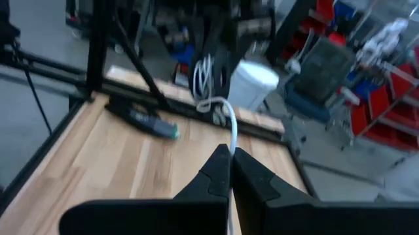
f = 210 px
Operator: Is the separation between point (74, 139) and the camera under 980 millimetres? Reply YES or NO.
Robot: YES
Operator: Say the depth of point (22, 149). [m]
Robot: 1.181 metres or so.
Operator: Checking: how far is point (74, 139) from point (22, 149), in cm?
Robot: Roughly 101.7 centimetres.
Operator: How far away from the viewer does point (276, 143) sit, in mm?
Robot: Close to 831 millimetres.
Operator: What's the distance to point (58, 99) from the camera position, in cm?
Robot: It's 154.7 centimetres away.
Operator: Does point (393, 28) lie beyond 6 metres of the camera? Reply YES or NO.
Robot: NO
